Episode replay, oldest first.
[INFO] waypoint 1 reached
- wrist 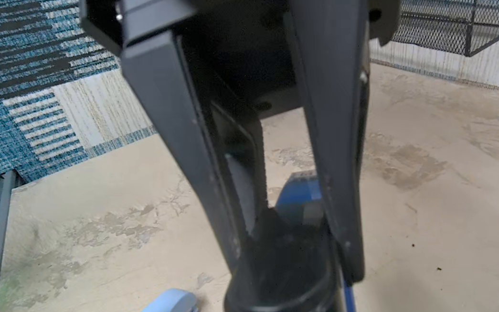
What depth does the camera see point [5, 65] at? 58.1 cm
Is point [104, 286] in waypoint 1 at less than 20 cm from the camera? No
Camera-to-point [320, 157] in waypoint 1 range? 8.7 cm
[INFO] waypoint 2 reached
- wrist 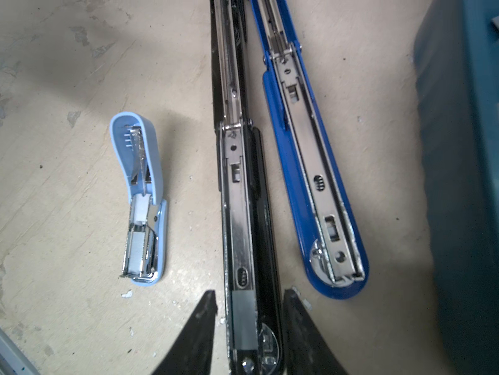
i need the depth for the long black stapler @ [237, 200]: 12.4 cm
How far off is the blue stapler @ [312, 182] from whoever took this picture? 11.6 cm
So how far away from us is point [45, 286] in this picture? 17.7 cm
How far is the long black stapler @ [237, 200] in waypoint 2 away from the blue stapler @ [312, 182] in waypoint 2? 4.3 cm
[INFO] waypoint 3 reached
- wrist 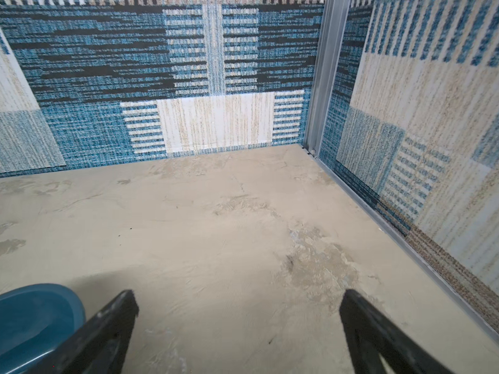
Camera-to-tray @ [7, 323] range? 14.8 cm
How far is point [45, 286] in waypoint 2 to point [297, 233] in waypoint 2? 21.1 cm
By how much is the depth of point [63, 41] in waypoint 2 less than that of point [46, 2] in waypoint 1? 34.8 cm
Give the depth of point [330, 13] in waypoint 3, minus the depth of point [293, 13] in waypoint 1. 31.8 cm
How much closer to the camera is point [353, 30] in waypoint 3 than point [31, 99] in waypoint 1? 22.3 cm
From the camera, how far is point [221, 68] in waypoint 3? 42.3 cm
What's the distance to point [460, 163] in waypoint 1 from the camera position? 35.7 cm
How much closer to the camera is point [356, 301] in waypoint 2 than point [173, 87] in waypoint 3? 29.1 cm
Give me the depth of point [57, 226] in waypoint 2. 18.6 cm
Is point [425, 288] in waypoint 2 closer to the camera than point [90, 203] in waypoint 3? Yes
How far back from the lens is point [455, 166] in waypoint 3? 26.3 cm
